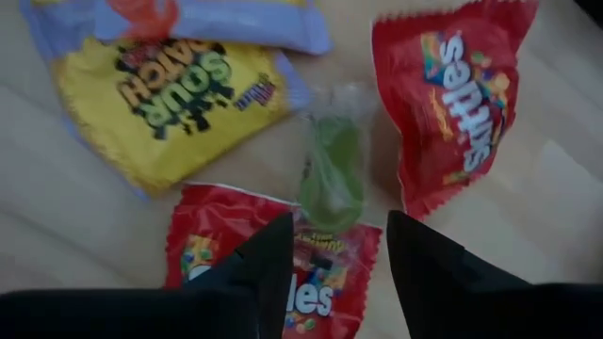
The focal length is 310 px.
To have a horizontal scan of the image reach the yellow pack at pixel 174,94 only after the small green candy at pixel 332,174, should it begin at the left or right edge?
right

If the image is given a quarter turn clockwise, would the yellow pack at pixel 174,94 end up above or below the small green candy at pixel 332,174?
above

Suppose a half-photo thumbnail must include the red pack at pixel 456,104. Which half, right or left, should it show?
right

